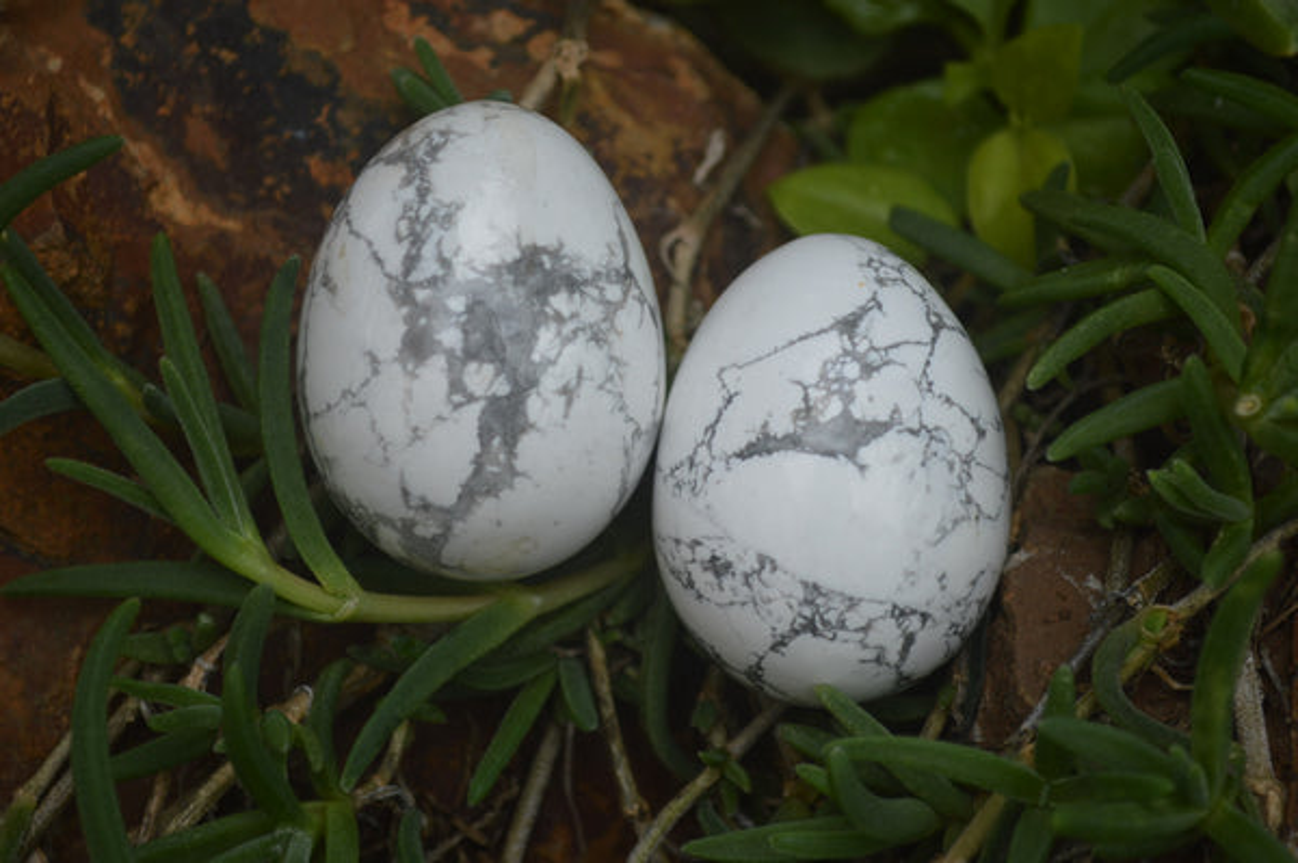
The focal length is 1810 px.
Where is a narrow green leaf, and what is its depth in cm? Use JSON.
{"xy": [288, 440], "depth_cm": 18.4}
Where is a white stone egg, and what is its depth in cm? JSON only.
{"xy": [481, 344], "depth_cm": 17.6}
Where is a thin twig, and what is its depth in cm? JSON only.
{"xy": [702, 221], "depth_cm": 22.1}
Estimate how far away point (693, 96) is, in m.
0.23
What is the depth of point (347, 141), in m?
0.21
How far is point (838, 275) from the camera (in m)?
0.19
